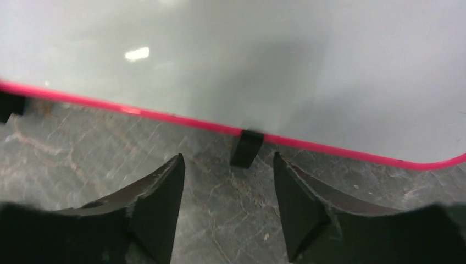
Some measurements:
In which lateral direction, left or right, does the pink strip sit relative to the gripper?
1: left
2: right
1
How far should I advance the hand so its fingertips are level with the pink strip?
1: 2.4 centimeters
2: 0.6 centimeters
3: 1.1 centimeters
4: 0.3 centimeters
1
